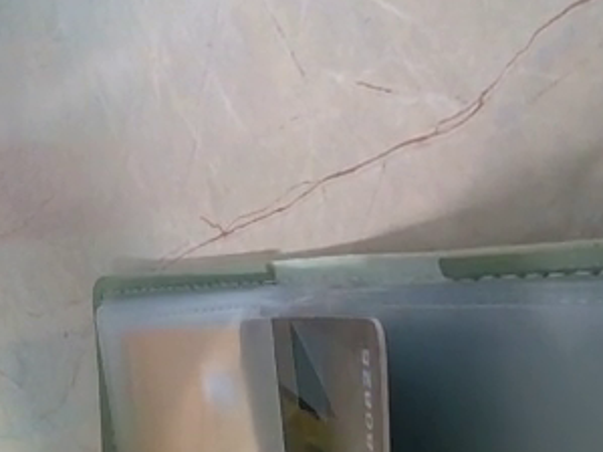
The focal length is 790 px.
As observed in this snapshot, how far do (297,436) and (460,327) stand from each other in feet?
0.114

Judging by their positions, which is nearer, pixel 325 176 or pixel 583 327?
pixel 583 327

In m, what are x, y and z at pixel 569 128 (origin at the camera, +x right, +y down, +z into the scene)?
(0.031, -0.011, 0.090)

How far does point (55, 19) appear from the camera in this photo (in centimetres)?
18.6

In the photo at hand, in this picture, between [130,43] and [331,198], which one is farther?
[130,43]

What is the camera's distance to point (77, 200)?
188mm

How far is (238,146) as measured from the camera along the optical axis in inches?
5.47

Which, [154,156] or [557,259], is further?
[154,156]

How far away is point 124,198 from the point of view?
171 millimetres

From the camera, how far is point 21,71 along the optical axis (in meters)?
0.204

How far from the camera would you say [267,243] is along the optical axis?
135 millimetres

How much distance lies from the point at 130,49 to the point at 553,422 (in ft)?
0.374

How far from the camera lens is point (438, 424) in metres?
0.100

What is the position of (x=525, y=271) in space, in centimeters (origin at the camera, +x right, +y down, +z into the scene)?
(2.7, 0.5, 9.4)

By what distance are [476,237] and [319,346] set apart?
0.028m

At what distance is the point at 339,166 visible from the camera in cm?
12.0

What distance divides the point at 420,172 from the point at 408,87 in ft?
0.038
